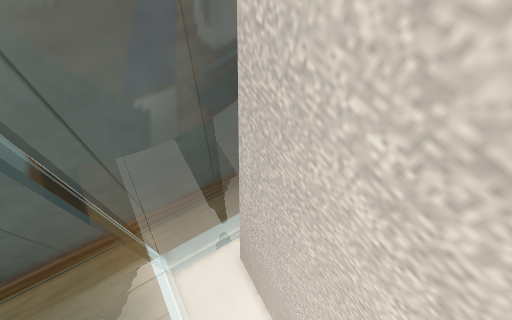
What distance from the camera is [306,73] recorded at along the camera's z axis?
0.163 m

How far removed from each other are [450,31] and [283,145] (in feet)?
0.530

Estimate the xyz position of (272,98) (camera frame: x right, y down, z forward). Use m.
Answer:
(0.015, -0.056, 0.219)

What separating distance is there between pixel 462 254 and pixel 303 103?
0.414ft

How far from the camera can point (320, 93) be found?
0.523ft

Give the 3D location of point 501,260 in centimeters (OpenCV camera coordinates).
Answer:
(10.4, 4.3, 10.3)

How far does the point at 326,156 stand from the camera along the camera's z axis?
183mm

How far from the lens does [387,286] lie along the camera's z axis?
0.603 feet

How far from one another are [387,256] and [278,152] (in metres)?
0.134

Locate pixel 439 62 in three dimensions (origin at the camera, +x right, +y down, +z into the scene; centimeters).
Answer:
(7.0, -3.7, 9.3)

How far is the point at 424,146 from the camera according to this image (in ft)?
0.367

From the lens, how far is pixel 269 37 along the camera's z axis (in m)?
0.183

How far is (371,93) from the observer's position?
125 millimetres

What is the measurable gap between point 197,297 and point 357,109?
113.0cm

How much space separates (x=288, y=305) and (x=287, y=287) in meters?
0.106

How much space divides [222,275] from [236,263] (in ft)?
0.259

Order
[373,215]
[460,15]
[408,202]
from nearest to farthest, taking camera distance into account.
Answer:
[460,15], [408,202], [373,215]

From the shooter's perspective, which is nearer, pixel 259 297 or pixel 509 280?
pixel 509 280

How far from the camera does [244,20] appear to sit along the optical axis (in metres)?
0.205

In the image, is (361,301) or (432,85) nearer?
(432,85)

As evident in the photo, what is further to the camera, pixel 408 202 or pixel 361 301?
pixel 361 301

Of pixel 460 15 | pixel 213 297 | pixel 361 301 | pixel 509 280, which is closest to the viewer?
pixel 460 15

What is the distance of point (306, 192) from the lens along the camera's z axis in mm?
237
